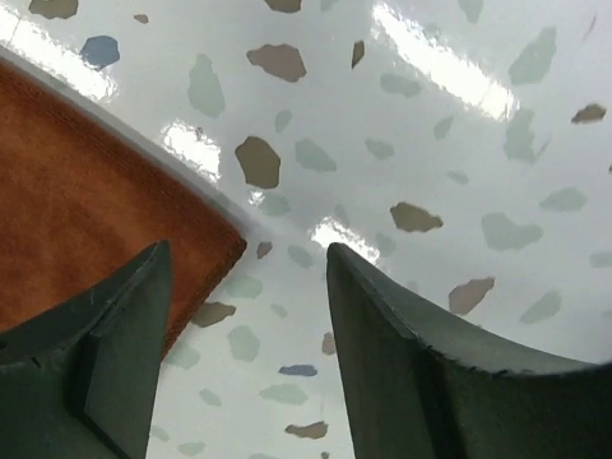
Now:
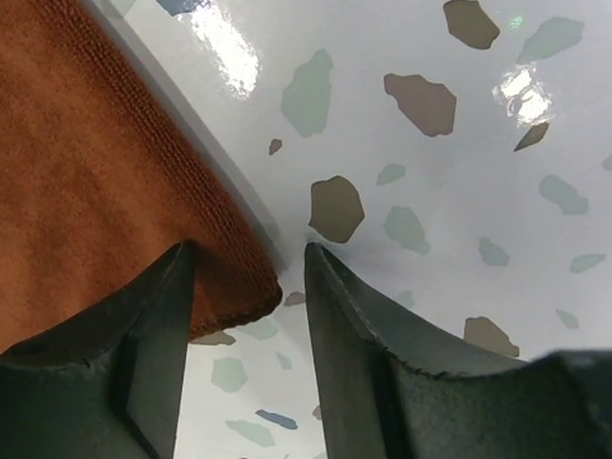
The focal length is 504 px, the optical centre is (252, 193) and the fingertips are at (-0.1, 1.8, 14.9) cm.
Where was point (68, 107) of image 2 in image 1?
[48, 159]
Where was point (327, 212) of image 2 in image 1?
[254, 167]
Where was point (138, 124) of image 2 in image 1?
[96, 147]
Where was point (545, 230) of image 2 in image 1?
[403, 115]
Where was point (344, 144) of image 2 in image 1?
[243, 112]
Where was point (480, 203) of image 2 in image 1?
[350, 114]
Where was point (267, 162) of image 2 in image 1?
[197, 147]
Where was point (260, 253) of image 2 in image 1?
[219, 220]
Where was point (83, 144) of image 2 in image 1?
[68, 185]
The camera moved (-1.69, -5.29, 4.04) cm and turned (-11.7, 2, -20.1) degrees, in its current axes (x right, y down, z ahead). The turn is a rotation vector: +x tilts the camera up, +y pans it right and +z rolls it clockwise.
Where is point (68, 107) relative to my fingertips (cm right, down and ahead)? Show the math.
Same point in image 1: (48, 159)
Lens distortion: small
Without the rotation = (48, 159) rotated by (11.7, -2, 20.1) degrees = (61, -24)
Disparity in y = -24 − 107 = -131 px
Pixels from centre = -24 − 193 = -217 px
Depth = (focal length × move down − pixels from centre × move ahead) / disparity = (504 × (-5.29) − (-217) × 4.04) / (-131) = (-2666.16 − (-876.68)) / (-131) = -1789.48 / (-131) = 13.7 cm
Right of the camera = (x − centre x) × depth / focal length = (68 − 252) × 13.7 / 504 = -5.0 cm
Down from the camera = (y − centre y) × depth / focal length = (107 − 193) × 13.7 / 504 = -2.3 cm
From the fingertips = (right, down, depth) − fingertips = (-5.0, -2.3, 13.7) − (-0.1, 1.8, 14.9) = (-4.9, -4.1, -1.2) cm
If I closed now, would that point be between the fingertips? no
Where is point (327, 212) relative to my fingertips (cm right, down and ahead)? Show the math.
Same point in image 1: (254, 167)
Lens distortion: small
Without the rotation = (254, 167) rotated by (11.7, -2, 20.1) degrees = (264, 63)
Disparity in y = 63 − 212 = -149 px
Pixels from centre = 63 − 193 = -130 px
Depth = (focal length × move down − pixels from centre × move ahead) / disparity = (504 × (-5.29) − (-130) × 4.04) / (-149) = (-2666.16 − (-525.2)) / (-149) = -2140.96 / (-149) = 14.4 cm
Right of the camera = (x − centre x) × depth / focal length = (327 − 252) × 14.4 / 504 = 2.1 cm
Down from the camera = (y − centre y) × depth / focal length = (212 − 193) × 14.4 / 504 = 0.5 cm
From the fingertips = (right, down, depth) − fingertips = (2.1, 0.5, 14.4) − (-0.1, 1.8, 14.9) = (2.2, -1.3, -0.5) cm
If I closed now, would that point be between the fingertips? maybe
